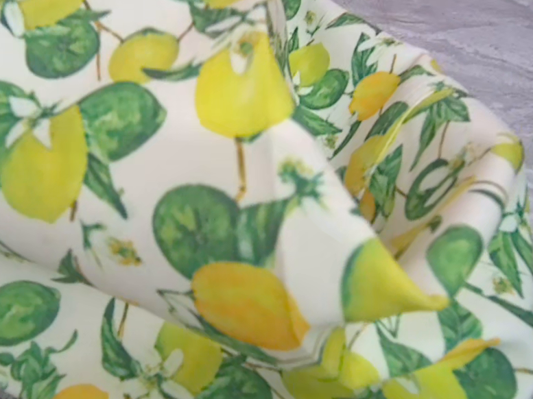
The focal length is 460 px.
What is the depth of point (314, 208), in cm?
8.2
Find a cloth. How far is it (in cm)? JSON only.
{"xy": [204, 197], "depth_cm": 9.1}
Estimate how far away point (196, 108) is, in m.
0.095
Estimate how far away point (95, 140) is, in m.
0.102
